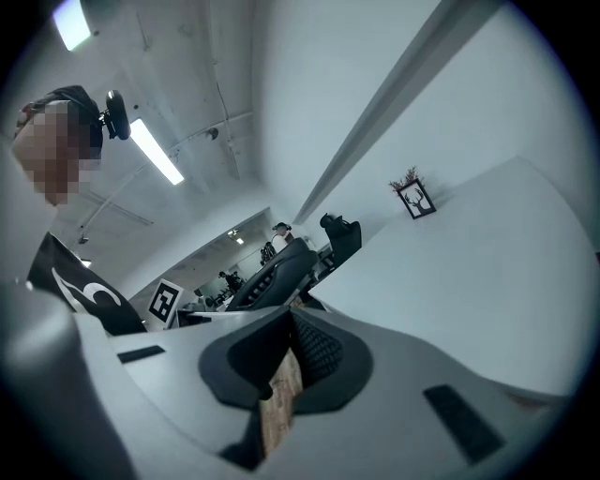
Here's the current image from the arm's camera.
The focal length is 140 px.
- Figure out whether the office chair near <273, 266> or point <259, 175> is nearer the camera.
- The office chair near <273, 266>
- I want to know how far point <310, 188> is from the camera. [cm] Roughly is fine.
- Around 157 centimetres
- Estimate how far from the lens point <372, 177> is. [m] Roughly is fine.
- Around 1.00 metres
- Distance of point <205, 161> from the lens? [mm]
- Around 1970 millimetres
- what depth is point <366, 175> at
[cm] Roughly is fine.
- Around 104 centimetres
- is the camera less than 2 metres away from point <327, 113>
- Yes
